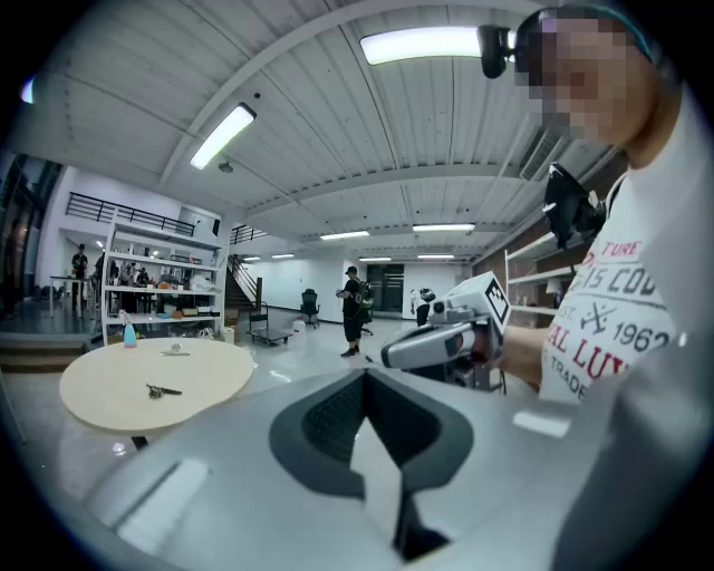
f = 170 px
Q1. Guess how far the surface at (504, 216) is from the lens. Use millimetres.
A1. 2218 mm

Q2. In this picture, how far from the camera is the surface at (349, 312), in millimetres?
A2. 2278 mm

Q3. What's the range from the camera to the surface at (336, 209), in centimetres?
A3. 263.5 cm

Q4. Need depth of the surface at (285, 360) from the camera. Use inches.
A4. 83.1 in

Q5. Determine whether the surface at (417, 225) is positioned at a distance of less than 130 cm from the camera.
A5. nope

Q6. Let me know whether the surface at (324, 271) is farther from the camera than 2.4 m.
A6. yep

